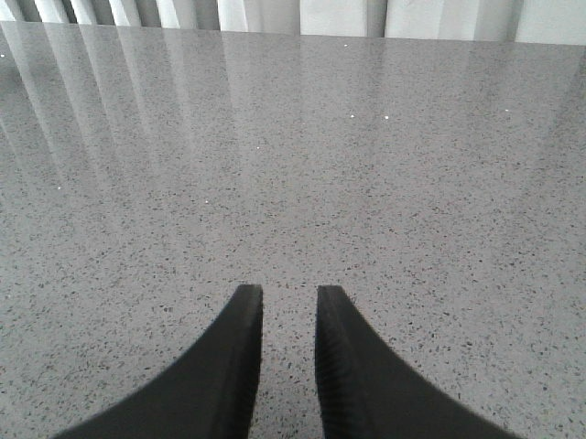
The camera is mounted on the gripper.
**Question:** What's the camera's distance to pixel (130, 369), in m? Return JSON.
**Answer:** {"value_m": 0.272}

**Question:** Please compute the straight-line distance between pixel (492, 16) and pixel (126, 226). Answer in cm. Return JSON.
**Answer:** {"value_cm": 53.9}

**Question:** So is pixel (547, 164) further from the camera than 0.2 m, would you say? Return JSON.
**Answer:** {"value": true}

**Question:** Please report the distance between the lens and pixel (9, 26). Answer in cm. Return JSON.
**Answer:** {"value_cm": 75.6}

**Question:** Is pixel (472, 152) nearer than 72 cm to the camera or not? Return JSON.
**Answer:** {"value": true}

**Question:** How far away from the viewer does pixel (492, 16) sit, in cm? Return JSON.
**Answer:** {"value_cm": 60.4}

